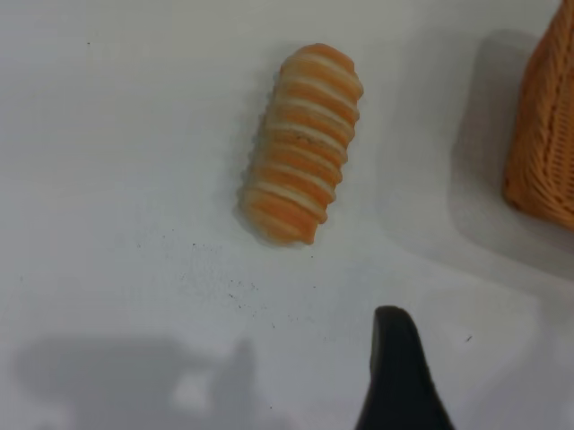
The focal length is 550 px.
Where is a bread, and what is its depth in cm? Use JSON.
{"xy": [303, 168], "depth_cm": 32.1}
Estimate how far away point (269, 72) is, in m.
0.381
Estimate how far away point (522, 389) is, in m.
0.339
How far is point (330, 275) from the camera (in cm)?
34.4
